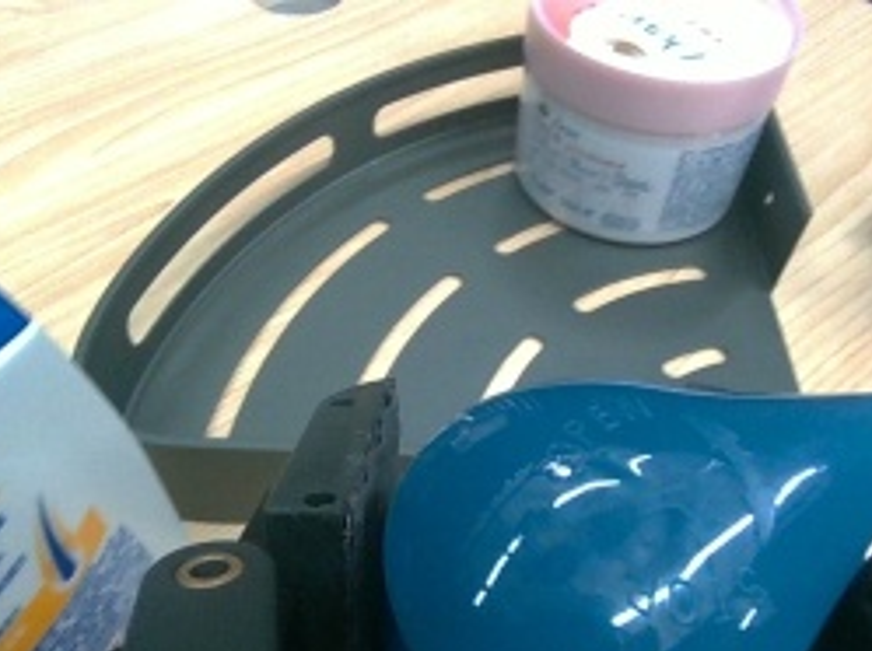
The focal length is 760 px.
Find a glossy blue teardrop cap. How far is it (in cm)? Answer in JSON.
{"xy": [635, 526], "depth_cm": 7.3}
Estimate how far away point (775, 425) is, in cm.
8.2
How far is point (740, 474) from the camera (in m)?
0.077
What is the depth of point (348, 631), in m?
0.078
